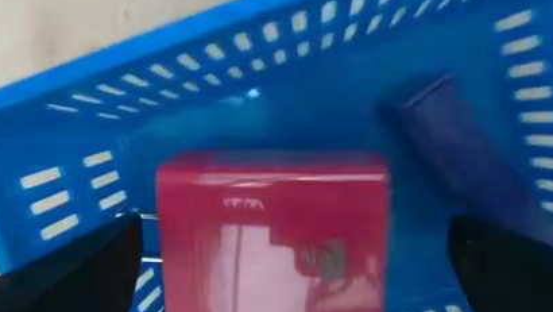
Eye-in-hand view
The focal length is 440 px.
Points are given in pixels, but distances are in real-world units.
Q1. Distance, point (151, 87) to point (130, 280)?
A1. 5.4cm or so.

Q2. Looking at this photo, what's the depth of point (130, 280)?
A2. That's 9.7cm.

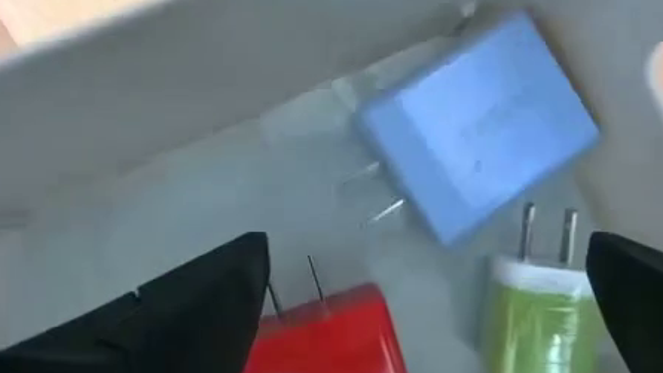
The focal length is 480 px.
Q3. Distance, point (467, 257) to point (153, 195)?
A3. 10.2cm or so.

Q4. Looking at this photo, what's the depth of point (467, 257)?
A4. That's 15.7cm.

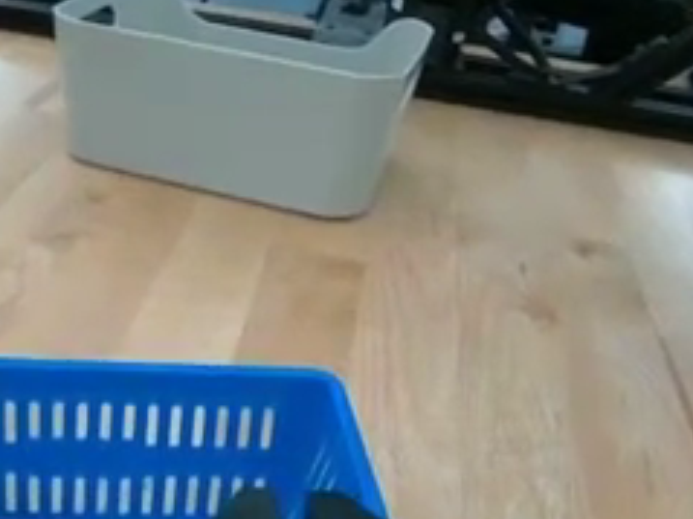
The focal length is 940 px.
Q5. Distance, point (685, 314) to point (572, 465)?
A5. 15.9cm or so.

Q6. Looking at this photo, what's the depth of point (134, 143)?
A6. That's 52.0cm.

